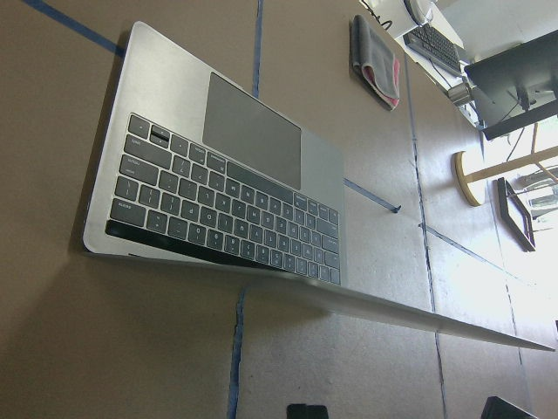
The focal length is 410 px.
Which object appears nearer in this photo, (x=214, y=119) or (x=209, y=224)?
(x=209, y=224)

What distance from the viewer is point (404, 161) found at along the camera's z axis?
716mm

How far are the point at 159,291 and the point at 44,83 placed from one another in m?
0.175

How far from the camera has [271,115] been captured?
1.522ft

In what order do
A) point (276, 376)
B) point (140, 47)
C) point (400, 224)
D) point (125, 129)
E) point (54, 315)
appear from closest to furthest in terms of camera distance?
1. point (54, 315)
2. point (125, 129)
3. point (140, 47)
4. point (276, 376)
5. point (400, 224)

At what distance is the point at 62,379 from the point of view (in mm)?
253

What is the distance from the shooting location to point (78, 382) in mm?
259

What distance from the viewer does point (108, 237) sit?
29.0 centimetres

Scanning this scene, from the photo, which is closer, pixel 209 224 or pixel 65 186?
pixel 65 186

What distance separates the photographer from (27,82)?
0.284m

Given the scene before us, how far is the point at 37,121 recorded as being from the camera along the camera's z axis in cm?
28.2

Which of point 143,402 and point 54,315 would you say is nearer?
point 54,315

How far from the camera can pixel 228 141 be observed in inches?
15.84

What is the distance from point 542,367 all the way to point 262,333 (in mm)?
953

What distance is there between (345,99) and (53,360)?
0.512 m

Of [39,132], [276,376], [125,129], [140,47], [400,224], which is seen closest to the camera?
[39,132]

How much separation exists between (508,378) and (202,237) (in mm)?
770

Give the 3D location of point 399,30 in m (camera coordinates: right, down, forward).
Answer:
(0.301, -0.453, 1.015)

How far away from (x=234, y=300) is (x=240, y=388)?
7.3 centimetres

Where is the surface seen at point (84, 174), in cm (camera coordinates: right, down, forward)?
(-14.3, -2.8, 29.7)

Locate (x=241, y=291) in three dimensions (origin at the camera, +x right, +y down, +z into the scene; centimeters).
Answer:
(-3.4, 7.1, 36.3)

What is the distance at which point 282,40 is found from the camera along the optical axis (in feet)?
1.757

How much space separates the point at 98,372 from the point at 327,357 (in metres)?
0.244
